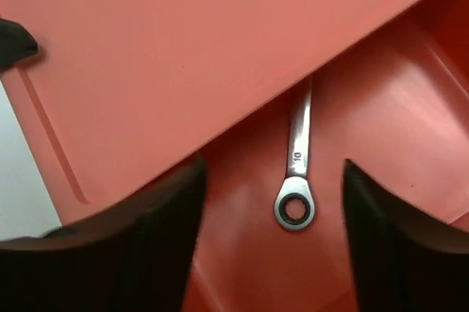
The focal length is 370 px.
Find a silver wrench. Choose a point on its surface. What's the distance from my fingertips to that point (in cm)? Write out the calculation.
Where the fingertips would meet: at (273, 167), depth ≈ 14.9 cm
Silver wrench: at (295, 188), depth ≈ 19.4 cm
Forward = object depth − fingertip depth = 19.4 − 14.9 = 4.5 cm
Right of the fingertips ≈ 1.0 cm
Down from the fingertips ≈ 1.6 cm
Total distance = √(forward² + right² + down²) = √(4.5² + 1.0² + 1.6²) = 4.9 cm
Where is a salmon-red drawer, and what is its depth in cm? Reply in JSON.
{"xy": [180, 54], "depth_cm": 14.9}
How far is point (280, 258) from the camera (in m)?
0.20
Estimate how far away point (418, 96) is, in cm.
19.6
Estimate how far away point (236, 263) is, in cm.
19.9
